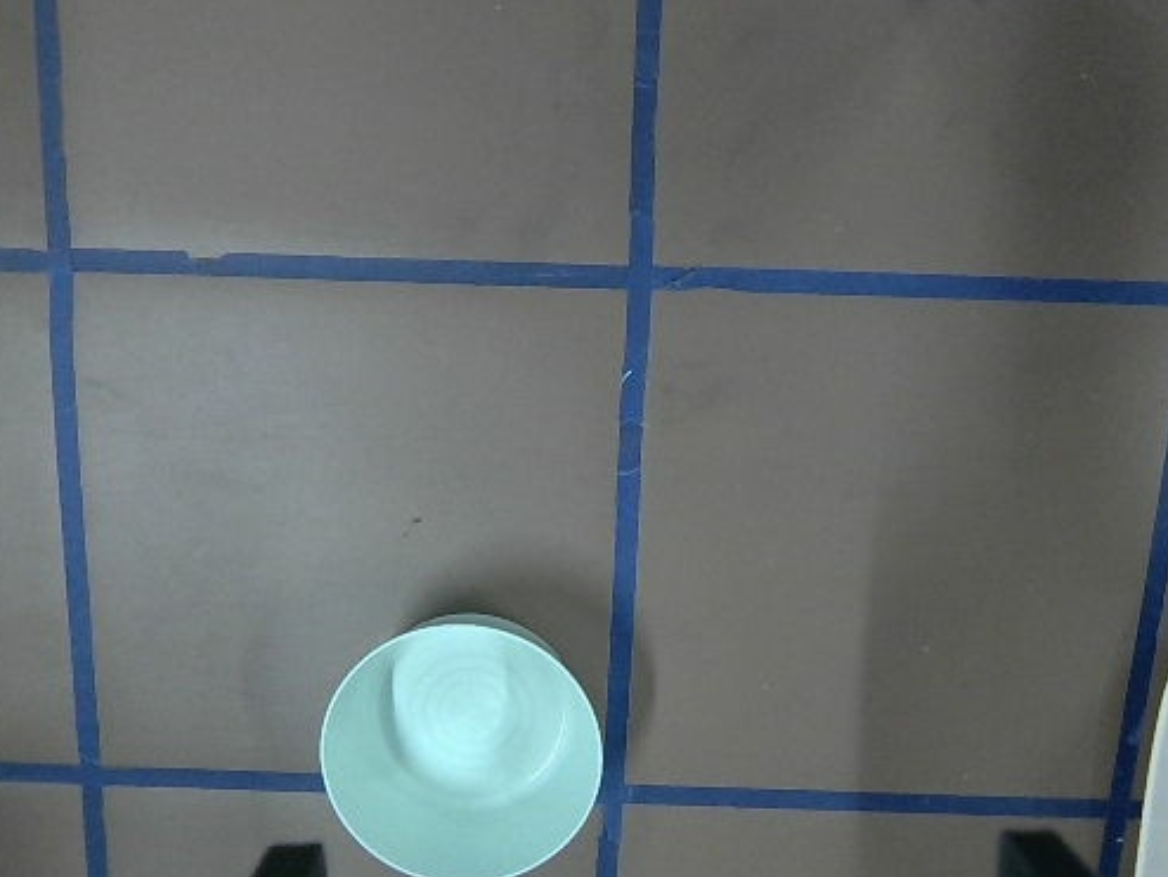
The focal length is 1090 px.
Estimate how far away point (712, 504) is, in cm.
48.3
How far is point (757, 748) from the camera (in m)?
0.51
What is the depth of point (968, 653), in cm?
49.7
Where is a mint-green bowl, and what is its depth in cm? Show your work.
Pixel: (462, 736)
Opposite edges: (402, 637), (520, 874)
Size in pixels = √((520 - 402)² + (874 - 637)²) = 265 px
True size ≈ 11.6 cm
Distance = focal length · true size / size in pixels = 1090 · 11.6 / 265 = 47.7 cm
